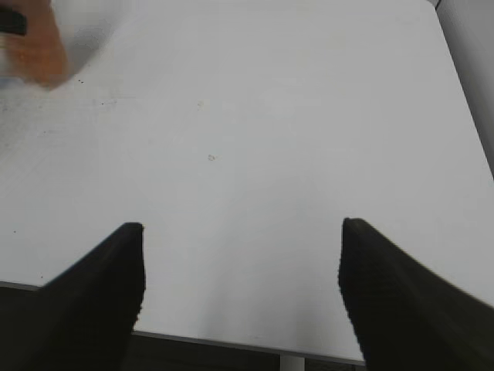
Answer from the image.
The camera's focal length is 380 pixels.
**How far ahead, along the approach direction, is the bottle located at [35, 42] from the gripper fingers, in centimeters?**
35.4 centimeters.

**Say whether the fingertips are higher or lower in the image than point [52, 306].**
Higher.

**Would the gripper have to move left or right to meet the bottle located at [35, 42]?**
Left.

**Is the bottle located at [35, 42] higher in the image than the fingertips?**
Yes.

